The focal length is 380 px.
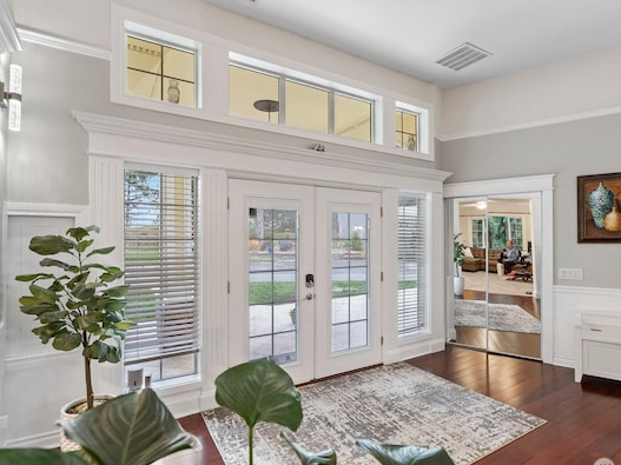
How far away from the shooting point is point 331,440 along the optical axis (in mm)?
2879

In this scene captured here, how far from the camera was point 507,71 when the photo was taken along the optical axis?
4780 mm

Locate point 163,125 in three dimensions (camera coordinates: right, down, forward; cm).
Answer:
(-121, -88, 321)

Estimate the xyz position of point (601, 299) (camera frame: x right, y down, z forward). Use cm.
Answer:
(330, 76, 423)

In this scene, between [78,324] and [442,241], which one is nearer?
[78,324]

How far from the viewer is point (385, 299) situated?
15.1ft

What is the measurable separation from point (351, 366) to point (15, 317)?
3143 mm

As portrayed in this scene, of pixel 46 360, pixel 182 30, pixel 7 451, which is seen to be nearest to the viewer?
pixel 7 451

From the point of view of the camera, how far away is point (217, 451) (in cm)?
277

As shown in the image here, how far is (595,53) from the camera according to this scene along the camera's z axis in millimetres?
4257

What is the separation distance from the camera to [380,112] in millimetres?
4754

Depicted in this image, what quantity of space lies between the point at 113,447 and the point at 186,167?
119 inches

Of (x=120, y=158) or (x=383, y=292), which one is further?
(x=383, y=292)

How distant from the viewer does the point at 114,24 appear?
10.2 ft

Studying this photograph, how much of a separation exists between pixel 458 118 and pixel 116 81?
14.1 ft

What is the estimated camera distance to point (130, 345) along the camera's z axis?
3141mm

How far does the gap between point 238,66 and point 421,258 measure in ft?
10.5

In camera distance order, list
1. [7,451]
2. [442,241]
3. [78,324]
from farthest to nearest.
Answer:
[442,241], [78,324], [7,451]

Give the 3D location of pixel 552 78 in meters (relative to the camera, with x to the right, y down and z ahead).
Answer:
(2.94, -1.88, 4.57)

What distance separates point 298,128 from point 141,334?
2.46 meters

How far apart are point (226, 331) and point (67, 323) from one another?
1.30 m

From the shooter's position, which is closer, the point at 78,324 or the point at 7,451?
the point at 7,451

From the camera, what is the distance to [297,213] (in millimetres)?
4005
